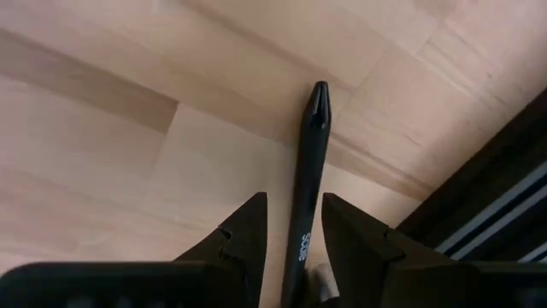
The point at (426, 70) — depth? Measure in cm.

About 9.3cm

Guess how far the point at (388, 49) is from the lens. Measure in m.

About 0.087m

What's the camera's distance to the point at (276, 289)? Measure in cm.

About 15.1cm

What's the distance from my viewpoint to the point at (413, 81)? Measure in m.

About 0.095m

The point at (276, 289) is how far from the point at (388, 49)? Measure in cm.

About 12.9cm

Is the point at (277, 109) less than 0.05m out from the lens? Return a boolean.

False

